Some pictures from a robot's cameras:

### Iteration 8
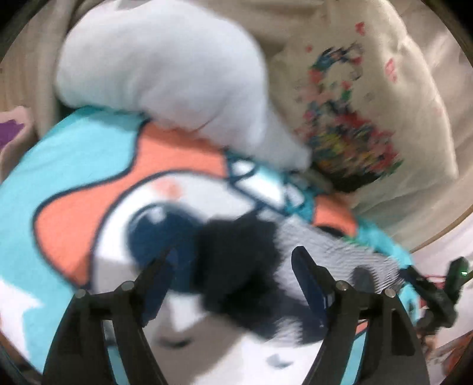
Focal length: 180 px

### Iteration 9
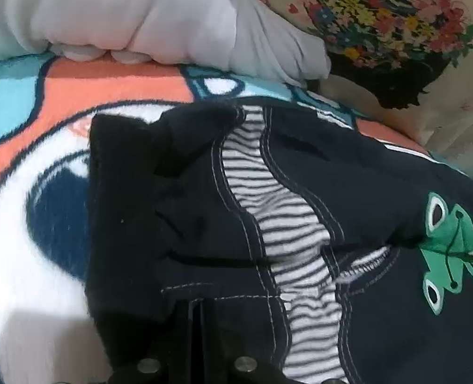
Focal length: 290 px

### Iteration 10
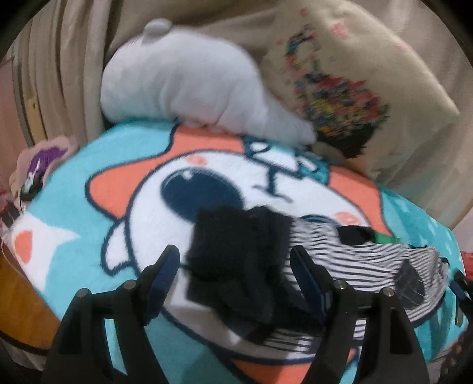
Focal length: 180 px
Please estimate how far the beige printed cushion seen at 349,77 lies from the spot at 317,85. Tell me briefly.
Looks like 0.052m.

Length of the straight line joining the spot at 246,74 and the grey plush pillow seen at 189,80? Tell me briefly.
Around 0.087m, point to point.

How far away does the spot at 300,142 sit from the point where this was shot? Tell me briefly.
Looks like 0.312m.

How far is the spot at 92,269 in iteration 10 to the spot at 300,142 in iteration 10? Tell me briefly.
Just about 0.365m.

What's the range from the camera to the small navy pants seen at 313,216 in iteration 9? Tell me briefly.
Close to 0.158m.

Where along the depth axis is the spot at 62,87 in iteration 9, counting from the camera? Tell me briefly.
Approximately 0.191m.

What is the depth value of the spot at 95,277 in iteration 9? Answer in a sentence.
I'd say 0.103m.

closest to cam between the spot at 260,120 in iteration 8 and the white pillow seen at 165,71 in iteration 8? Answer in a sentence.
That would be the white pillow seen at 165,71 in iteration 8.

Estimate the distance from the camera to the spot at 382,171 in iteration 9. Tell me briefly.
Around 0.204m.

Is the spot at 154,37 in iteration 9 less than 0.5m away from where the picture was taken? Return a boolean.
True

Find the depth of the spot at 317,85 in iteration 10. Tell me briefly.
Close to 0.210m.

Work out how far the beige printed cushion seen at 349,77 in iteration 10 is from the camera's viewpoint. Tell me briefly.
Roughly 0.172m from the viewpoint.

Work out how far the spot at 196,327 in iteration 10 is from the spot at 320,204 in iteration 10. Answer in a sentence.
It comes to 0.217m.

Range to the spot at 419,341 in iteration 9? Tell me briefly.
0.143m or so.

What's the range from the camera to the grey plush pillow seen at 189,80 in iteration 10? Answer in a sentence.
I'd say 0.228m.

